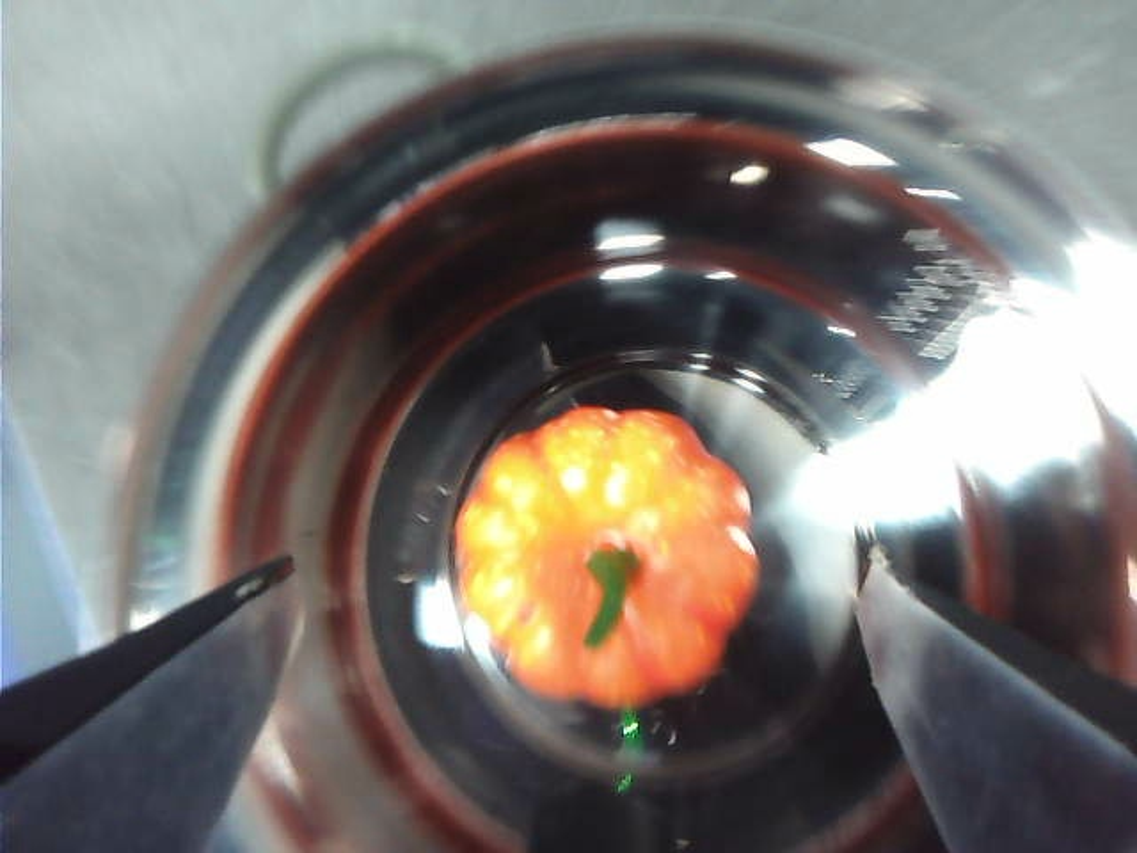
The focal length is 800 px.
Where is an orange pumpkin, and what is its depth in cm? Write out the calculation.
Pixel: (610, 564)
Edges: (457, 557), (755, 557)
Size in pixels = 755 - 457 = 298 px
Real size ≈ 7.7 cm
Depth = focal length · real size / size in pixels = 800 · 7.7 / 298 = 20.7 cm
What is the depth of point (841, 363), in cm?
25.2
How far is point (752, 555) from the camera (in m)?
0.201
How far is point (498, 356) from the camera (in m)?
0.256
